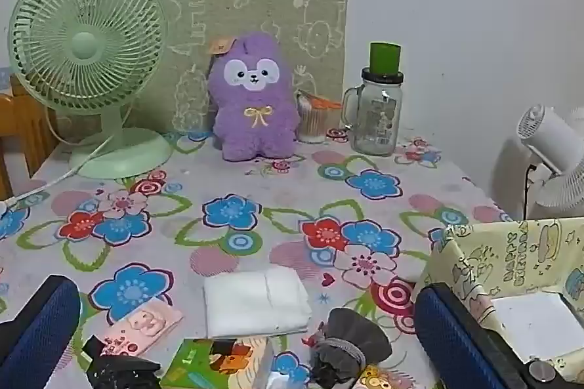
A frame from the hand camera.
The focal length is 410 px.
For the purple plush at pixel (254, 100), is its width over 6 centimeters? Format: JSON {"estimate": true}
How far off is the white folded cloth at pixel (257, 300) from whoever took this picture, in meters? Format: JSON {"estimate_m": 0.337}
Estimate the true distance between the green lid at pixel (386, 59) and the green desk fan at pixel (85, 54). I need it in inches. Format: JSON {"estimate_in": 17.7}
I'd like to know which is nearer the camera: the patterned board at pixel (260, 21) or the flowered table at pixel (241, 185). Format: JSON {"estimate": "flowered table"}
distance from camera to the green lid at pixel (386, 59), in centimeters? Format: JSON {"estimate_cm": 60.6}
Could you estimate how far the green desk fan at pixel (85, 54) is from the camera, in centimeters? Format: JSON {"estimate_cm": 46.3}
